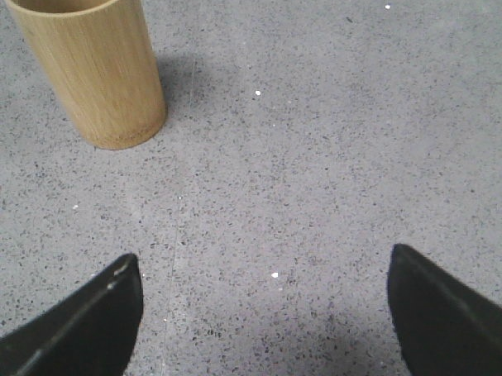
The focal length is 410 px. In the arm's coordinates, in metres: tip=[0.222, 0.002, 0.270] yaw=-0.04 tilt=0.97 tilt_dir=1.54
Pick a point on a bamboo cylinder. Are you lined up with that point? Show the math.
Bamboo cylinder: pixel (83, 26)
Where the gripper would land if it went straight down: (276, 375)
Error right in the picture ≈ -0.106 m
Error up in the picture ≈ 0.164 m
Picture right, in the arm's axes = (cos(yaw), sin(yaw)) = (cos(-0.04), sin(-0.04)) = (0.999, -0.040)
Picture up, in the arm's axes = (-sin(yaw), cos(yaw)) = (0.040, 0.999)
Move = error right × picture right + error up × picture up = -0.106 × (0.999, -0.040) + 0.164 × (0.040, 0.999) = (-0.099, 0.168) m
New position = tip + move = (0.222, 0.002) + (-0.099, 0.168) = (0.123, 0.170) m
Distance to move = √((-0.099)² + 0.168²) = 0.195 m
Lined up (within 0.02 m)? 0.195 ≥ 0.02, so no
